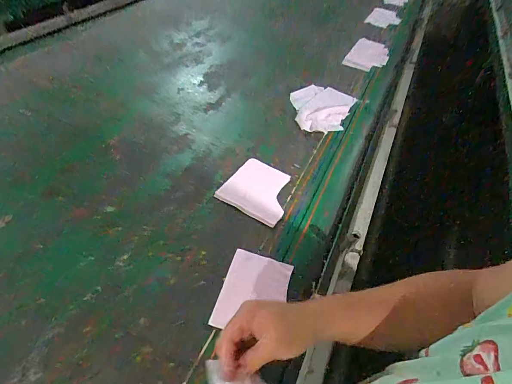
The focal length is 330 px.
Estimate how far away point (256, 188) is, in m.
0.74
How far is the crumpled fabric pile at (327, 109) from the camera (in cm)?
101.8
